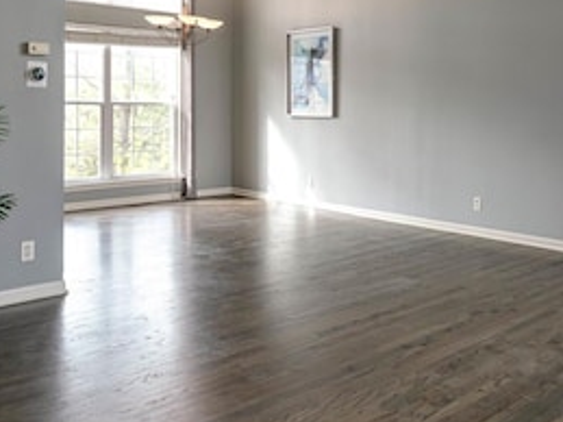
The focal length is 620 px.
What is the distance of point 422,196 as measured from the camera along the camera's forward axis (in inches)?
244

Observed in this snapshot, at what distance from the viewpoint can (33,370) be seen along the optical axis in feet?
10.2

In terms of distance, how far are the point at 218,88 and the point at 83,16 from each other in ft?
6.42

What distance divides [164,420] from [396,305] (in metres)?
1.68

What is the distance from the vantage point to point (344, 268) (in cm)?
469

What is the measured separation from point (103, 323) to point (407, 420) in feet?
6.27

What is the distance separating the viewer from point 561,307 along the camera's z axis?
3.62 metres

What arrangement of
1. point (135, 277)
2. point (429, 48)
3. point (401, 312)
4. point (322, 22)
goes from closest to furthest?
point (401, 312)
point (135, 277)
point (429, 48)
point (322, 22)

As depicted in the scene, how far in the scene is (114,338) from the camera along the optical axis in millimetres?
3455

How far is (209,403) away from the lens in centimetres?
269

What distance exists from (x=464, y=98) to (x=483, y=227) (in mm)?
1210

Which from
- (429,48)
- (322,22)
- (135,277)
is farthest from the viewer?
(322,22)

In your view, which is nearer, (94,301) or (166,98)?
(94,301)

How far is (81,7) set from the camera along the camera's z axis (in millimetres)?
7210

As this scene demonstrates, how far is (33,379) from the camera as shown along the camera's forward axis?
3.01 meters

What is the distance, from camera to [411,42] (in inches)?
239

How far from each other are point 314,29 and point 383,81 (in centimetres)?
128

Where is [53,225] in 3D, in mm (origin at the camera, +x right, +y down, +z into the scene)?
(-1401, 48, 4156)

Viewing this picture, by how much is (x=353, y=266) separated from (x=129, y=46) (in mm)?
4499

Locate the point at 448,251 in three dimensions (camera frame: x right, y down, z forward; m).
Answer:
(1.41, 0.31, 5.13)

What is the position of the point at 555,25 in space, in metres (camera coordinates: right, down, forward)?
(2.30, -1.55, 4.77)

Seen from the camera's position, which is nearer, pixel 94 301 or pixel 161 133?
pixel 94 301

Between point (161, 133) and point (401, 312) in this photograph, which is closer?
point (401, 312)
